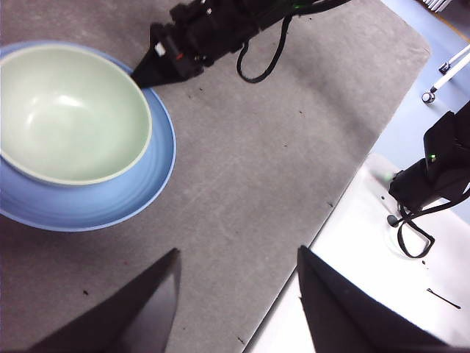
Operator: gripper left or right of the bowl @ x=76, y=126?
Robot: Right
Operator: Is the blue plate @ x=37, y=204 more than 32cm distant from the gripper fingertips along a straight line? (yes/no)
Robot: No
Operator: To be placed on the bowl @ x=76, y=126, does the blue plate @ x=37, y=204 have to go down or up in the frame?
Robot: Up
Operator: moving the gripper 10cm forward: do the fingertips end up past the bowl @ x=76, y=126? (yes/no)
Robot: No
